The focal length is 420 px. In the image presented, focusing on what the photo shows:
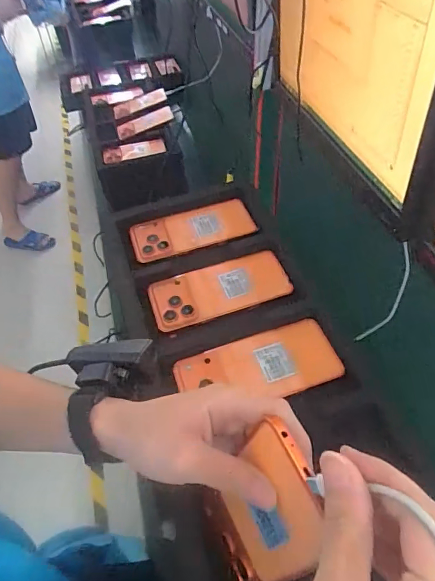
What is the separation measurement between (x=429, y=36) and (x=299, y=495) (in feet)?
1.142

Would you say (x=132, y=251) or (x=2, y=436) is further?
(x=132, y=251)

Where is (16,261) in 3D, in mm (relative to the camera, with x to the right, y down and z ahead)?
(-975, -142, 2047)

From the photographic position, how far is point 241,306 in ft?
1.586

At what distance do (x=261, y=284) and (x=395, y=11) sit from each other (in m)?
0.287

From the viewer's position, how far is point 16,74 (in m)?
1.686

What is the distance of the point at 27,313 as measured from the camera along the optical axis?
1947mm

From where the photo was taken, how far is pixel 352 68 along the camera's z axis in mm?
438

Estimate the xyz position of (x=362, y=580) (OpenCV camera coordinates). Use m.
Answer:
(0.056, 0.112, 0.163)

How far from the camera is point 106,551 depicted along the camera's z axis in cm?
48.8

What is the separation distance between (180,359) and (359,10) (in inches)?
15.22

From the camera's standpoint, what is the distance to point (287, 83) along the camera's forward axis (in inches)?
24.12

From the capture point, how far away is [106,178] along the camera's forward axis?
107.4 centimetres

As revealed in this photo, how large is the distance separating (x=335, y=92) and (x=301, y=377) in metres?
0.328

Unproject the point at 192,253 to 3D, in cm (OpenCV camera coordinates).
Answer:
(-3.2, -4.8, 54.7)

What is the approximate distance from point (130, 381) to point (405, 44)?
35.8 centimetres

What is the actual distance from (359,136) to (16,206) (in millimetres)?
2072

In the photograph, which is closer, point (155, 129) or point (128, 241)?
point (128, 241)

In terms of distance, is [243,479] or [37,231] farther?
[37,231]

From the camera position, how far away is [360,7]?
40.4 cm

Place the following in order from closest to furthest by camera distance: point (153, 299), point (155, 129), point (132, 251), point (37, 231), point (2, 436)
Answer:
1. point (2, 436)
2. point (153, 299)
3. point (132, 251)
4. point (155, 129)
5. point (37, 231)

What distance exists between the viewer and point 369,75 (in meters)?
0.412

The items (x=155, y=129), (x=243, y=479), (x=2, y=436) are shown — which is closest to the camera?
(x=243, y=479)
